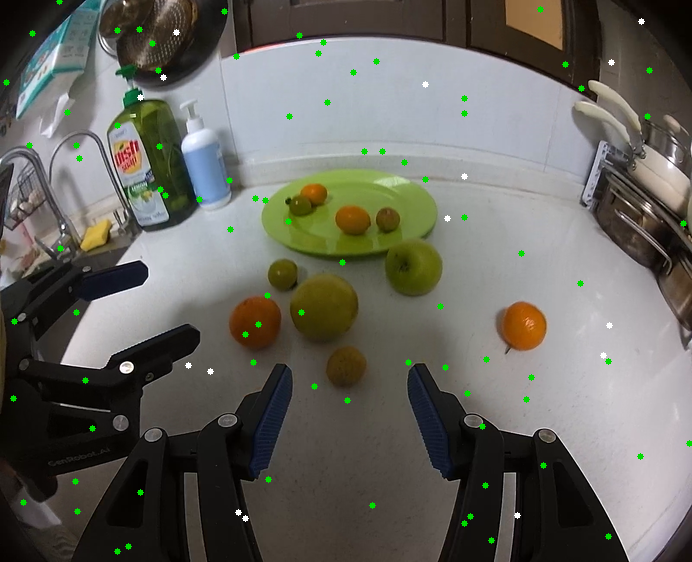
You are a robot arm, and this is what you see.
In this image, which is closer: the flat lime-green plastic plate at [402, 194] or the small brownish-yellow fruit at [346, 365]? the small brownish-yellow fruit
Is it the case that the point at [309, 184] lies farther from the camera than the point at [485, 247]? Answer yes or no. yes
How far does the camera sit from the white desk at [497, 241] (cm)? about 29.0 centimeters
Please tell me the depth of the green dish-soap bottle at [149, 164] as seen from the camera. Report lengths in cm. about 26.5 centimeters
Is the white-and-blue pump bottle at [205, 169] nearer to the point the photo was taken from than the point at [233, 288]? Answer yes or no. no
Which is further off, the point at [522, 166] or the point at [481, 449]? the point at [522, 166]
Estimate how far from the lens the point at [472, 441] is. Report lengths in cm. about 6.7 centimeters
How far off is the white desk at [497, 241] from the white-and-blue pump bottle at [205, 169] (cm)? about 41.2 centimeters
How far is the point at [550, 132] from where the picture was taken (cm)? about 31.8 centimeters
